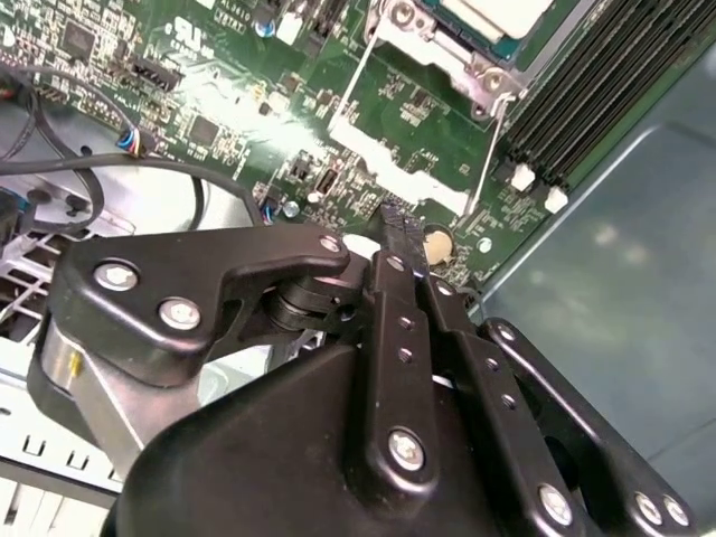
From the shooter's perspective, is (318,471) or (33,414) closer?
(318,471)

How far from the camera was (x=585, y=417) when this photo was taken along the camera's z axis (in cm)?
9.9

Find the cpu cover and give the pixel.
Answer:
[394, 168]

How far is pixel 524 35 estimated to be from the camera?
0.172 metres

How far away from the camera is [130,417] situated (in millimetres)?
64

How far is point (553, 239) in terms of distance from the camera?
0.704ft

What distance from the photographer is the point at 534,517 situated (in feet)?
0.201

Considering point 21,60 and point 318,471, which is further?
point 21,60

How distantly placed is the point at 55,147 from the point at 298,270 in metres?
0.164

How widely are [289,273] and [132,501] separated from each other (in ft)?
0.194

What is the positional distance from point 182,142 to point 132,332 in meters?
0.162

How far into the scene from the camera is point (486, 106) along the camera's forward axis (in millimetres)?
179

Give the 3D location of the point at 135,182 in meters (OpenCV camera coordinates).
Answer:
(-0.114, -0.043, 0.229)

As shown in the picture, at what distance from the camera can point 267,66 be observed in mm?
186

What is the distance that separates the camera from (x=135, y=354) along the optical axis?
0.216 feet

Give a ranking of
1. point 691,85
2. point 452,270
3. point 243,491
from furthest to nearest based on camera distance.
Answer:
point 452,270, point 691,85, point 243,491

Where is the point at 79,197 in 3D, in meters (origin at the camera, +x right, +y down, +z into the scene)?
(-0.148, -0.037, 0.235)

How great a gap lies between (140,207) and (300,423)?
0.685 ft
